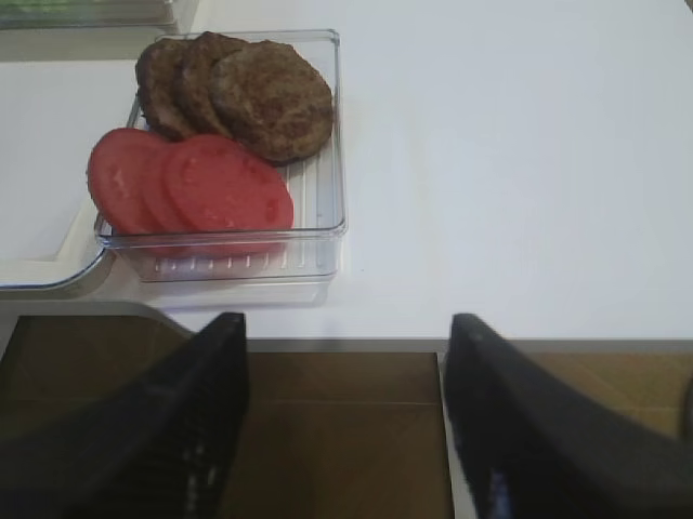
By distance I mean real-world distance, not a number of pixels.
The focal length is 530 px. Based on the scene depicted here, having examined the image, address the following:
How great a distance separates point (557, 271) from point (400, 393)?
87.2 cm

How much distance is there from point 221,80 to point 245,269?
4.83 inches

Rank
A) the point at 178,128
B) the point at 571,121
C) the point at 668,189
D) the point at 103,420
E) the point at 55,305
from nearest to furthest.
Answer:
the point at 103,420 < the point at 55,305 < the point at 178,128 < the point at 668,189 < the point at 571,121

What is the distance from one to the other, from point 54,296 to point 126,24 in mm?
257

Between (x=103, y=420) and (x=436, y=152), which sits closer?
(x=103, y=420)

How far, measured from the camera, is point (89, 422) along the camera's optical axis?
2.83 inches

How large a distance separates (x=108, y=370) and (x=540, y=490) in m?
1.217

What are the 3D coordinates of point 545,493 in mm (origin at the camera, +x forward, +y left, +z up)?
(68, -25, -32)

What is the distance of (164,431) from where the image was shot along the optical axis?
0.071m

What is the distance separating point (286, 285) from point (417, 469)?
866mm

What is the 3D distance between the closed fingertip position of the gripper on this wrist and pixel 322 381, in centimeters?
107.5

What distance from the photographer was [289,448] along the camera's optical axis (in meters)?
1.080

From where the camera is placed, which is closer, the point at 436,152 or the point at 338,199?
the point at 338,199

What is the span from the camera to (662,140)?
1.287 feet

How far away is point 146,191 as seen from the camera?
11.58 inches

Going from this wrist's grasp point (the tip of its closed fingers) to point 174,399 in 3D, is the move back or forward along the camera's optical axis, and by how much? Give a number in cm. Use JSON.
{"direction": "back", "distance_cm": 4.4}

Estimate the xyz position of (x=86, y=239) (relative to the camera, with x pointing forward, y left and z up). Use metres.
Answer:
(0.331, 0.164, 0.002)

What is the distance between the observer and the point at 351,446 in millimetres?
1081

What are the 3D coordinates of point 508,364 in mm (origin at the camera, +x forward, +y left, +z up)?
(92, -28, -21)

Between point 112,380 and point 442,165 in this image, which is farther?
point 112,380

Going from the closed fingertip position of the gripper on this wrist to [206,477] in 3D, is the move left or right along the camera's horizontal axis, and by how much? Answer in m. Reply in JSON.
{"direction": "left", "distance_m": 0.025}

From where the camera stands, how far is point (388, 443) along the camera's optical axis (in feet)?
3.550

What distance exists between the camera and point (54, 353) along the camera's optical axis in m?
1.157

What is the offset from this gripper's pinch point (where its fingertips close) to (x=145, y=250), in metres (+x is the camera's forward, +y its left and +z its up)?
(0.165, 0.110, 0.021)

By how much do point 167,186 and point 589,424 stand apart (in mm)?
267

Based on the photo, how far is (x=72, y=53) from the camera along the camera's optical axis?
45.0 centimetres

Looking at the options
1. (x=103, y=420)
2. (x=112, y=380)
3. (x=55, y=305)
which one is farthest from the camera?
(x=112, y=380)
